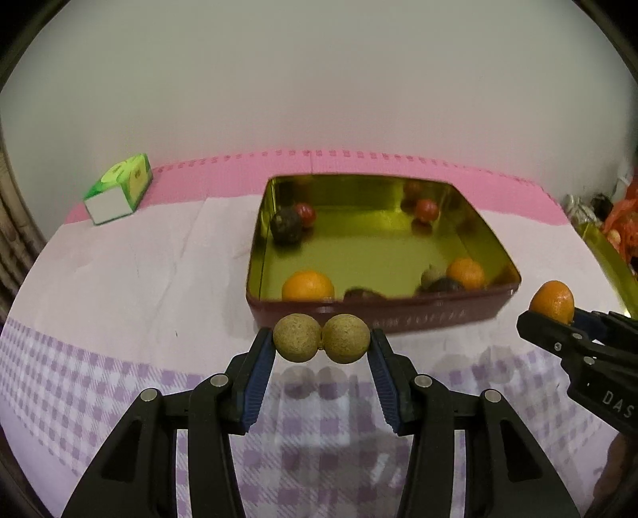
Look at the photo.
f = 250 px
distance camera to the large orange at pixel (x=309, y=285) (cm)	18.2
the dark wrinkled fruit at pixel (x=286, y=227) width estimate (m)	0.033
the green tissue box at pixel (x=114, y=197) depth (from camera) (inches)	10.9
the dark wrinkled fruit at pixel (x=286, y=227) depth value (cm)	24.5
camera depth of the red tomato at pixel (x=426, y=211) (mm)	274
